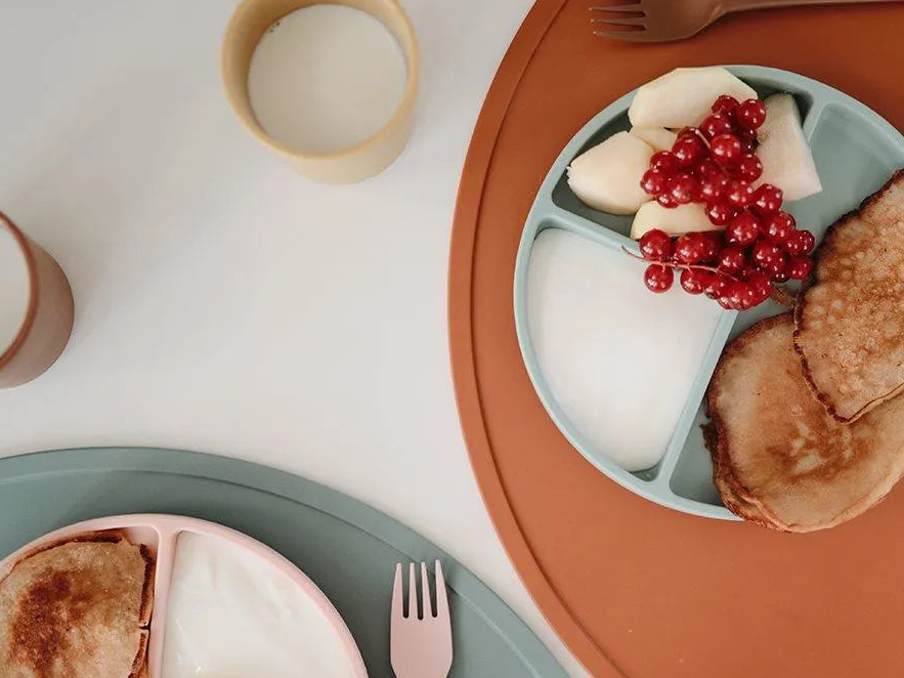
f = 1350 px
How long is the red currant bunch at x=728, y=207, as best you can tell? (Unit: m) Answer: The length of the red currant bunch at x=728, y=207 is about 0.078 m.
The red currant bunch at x=728, y=207 is how far from the camera? (Unit: m) Answer: In this image, the depth of the red currant bunch at x=728, y=207 is roughly 0.491 m.
